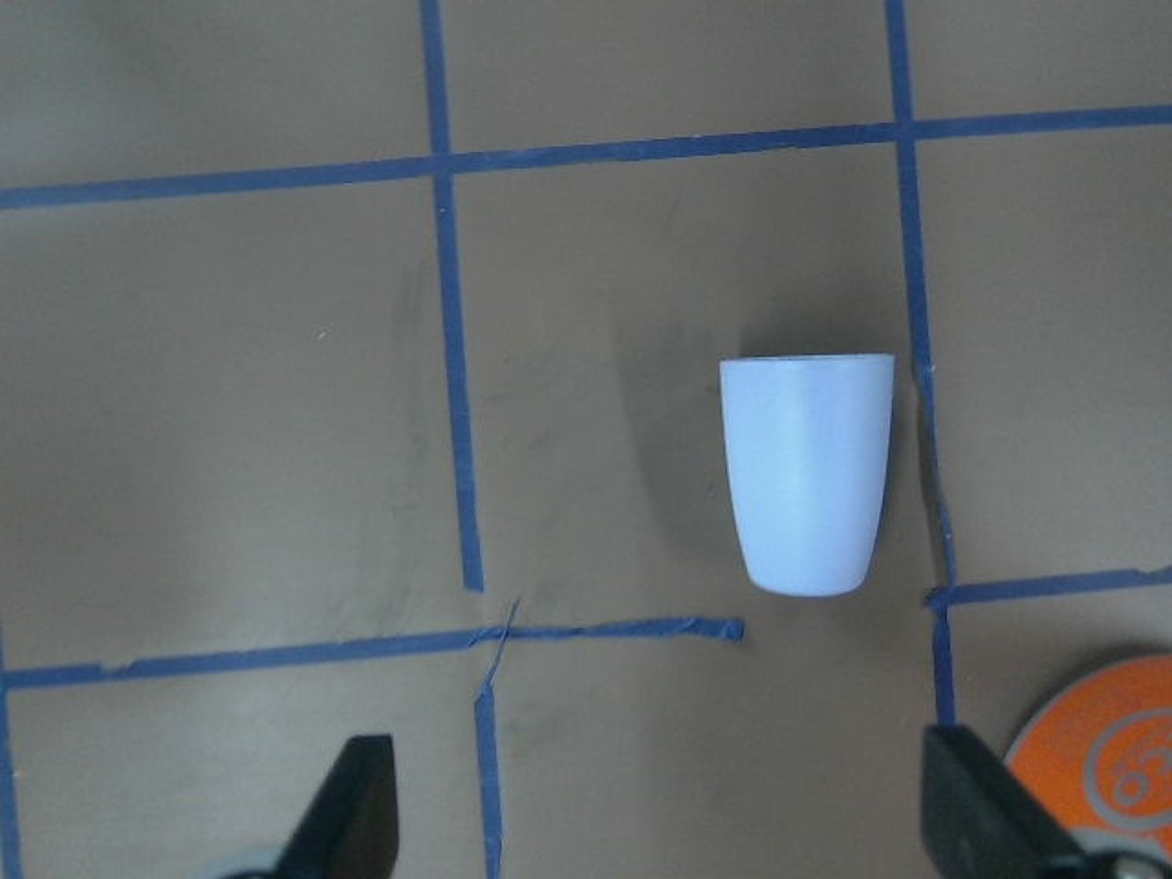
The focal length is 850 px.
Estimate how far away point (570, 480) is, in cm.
43.2
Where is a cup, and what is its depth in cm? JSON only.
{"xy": [808, 420], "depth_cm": 36.5}
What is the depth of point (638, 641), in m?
0.43
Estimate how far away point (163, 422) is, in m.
0.42
